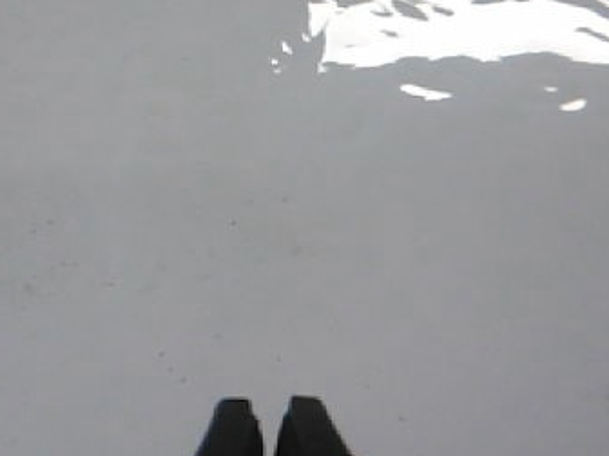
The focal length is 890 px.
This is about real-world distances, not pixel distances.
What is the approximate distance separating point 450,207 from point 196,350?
2.20 inches

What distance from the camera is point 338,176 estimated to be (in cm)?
17.5

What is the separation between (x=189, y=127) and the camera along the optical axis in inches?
6.93

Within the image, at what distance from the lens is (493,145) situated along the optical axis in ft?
0.58

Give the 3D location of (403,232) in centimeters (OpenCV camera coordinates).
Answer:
(1.9, 0.1, 17.3)

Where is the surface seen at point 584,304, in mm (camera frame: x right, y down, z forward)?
(52, 14, 170)

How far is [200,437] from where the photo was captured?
0.17 metres

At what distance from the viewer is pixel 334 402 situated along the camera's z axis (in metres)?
0.17

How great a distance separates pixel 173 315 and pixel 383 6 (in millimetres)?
75

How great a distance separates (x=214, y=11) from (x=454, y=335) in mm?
80

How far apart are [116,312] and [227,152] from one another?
0.04m

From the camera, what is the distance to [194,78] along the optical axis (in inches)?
7.00

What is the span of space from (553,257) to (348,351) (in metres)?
0.04

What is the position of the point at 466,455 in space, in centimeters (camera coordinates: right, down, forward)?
(2.9, 4.1, 16.5)

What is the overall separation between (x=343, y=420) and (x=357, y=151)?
0.170 ft

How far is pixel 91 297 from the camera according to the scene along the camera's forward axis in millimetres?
169

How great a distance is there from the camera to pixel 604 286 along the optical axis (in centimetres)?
17.1

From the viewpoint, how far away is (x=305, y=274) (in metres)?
0.17
